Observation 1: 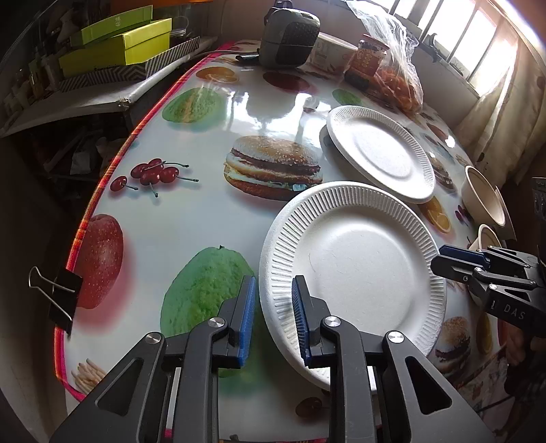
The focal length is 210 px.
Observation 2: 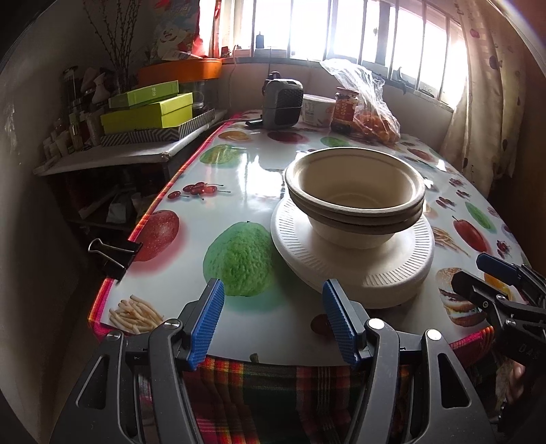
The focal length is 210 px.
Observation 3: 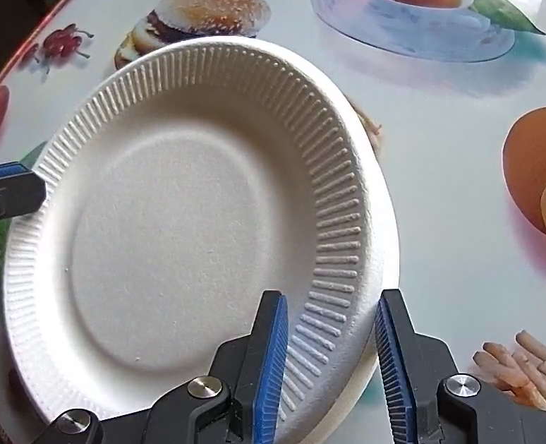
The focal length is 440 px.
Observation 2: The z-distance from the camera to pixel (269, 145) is 40.6 centimeters.
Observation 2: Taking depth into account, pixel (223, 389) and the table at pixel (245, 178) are 26.5 centimeters apart.
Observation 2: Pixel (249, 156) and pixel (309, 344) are 31.6 centimeters apart.
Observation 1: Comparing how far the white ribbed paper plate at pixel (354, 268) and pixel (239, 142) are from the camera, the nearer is the white ribbed paper plate at pixel (354, 268).
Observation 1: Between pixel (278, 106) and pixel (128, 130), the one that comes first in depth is pixel (278, 106).
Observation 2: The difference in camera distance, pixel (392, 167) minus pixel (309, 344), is 5.5 centimeters.
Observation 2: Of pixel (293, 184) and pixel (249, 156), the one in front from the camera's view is pixel (293, 184).
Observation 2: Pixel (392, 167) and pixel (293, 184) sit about 11.6 centimeters from each other.
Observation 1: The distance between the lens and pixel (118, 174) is 15.7 centimeters.
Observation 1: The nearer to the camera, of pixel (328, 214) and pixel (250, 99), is pixel (328, 214).
